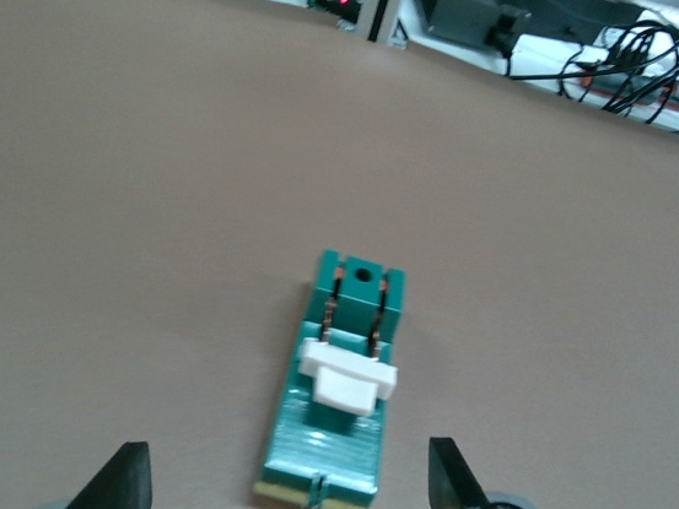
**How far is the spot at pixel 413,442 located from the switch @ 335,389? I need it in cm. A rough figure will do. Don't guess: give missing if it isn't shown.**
6 cm.

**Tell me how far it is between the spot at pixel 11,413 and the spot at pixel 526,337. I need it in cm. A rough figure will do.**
26 cm.

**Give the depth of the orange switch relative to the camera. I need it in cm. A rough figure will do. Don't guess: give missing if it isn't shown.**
missing

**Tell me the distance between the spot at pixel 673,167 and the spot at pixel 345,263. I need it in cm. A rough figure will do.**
45 cm.

